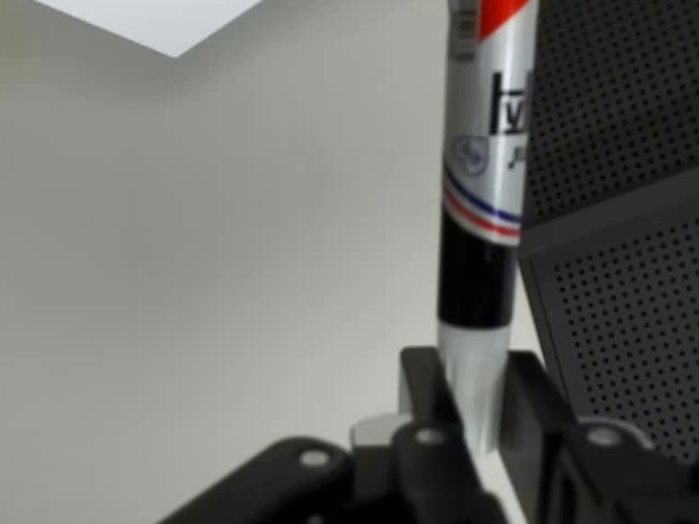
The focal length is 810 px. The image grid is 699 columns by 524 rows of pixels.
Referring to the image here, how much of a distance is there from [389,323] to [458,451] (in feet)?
2.411

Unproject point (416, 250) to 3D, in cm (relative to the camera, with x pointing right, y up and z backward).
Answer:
(6.9, 1.1, -84.8)

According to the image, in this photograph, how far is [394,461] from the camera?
122 mm

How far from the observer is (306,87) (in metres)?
0.940

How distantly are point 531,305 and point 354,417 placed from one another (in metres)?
0.244

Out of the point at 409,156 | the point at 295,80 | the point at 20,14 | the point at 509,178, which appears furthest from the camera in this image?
the point at 20,14

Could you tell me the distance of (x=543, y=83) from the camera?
2.457 feet

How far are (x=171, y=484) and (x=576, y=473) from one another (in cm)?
95.1

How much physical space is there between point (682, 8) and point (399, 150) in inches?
11.72

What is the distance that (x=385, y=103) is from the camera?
0.882 m

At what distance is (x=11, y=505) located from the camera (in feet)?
3.810

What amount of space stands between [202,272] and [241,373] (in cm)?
13.8

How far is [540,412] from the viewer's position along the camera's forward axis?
14.1 cm

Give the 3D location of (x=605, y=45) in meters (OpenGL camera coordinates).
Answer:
(0.221, 0.187, -0.723)

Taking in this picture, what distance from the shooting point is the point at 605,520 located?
0.107 meters

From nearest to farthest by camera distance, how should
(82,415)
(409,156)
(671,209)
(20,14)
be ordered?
(671,209) → (409,156) → (82,415) → (20,14)

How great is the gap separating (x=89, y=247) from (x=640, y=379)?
2.486 feet

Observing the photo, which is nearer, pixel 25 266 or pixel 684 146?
pixel 684 146

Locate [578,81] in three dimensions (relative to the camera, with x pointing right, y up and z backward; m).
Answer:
(0.202, 0.159, -0.732)

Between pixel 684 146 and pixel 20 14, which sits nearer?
pixel 684 146

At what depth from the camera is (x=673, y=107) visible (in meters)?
0.688

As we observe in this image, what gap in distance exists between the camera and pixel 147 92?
108.1 centimetres

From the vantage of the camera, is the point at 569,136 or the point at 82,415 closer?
the point at 569,136
